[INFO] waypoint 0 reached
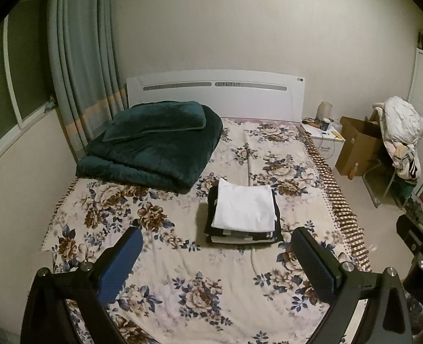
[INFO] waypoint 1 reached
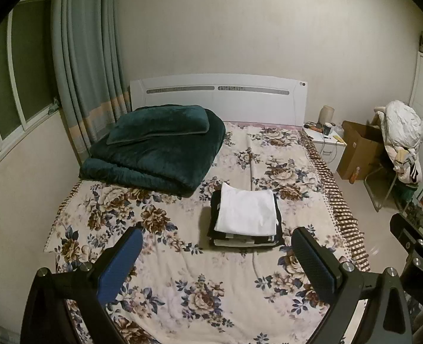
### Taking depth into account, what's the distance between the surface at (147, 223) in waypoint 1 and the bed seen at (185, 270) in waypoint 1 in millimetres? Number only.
298

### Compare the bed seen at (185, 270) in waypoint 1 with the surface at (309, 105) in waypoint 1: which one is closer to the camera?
bed seen at (185, 270) in waypoint 1

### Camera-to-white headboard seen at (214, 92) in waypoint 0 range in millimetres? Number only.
1571

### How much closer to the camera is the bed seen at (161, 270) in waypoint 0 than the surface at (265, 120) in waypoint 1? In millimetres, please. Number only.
1038

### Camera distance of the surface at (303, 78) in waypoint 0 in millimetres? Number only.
1411

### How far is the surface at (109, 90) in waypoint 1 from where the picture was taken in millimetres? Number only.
1390

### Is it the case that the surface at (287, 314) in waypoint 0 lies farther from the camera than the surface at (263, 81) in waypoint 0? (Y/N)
N.

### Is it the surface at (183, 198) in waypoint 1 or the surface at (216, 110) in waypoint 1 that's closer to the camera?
surface at (183, 198) in waypoint 1

